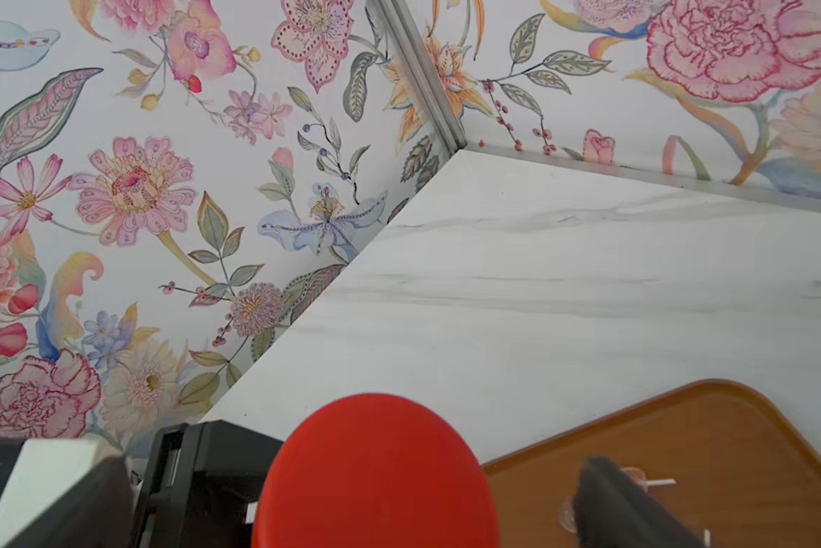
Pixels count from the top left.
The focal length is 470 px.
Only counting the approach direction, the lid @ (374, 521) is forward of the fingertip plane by 12 mm.
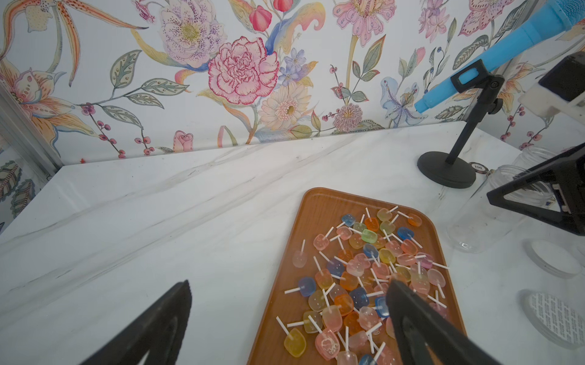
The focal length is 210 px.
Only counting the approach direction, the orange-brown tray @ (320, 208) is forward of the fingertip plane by 244 mm.
